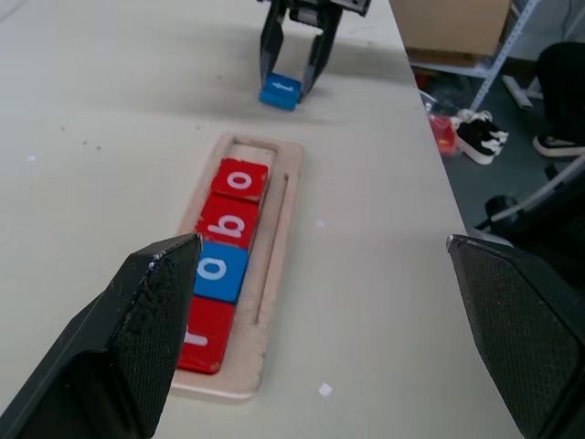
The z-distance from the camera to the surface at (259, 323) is 17.3 cm.
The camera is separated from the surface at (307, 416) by 15.4 cm.
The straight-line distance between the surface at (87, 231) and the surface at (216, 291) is 8.8 cm.
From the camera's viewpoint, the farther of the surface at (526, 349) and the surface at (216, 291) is the surface at (216, 291).
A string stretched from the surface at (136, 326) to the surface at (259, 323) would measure 11.3 cm.
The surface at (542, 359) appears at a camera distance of 6.5 cm.
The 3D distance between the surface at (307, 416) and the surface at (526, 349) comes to 11.0 cm.
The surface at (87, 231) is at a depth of 20.2 cm.
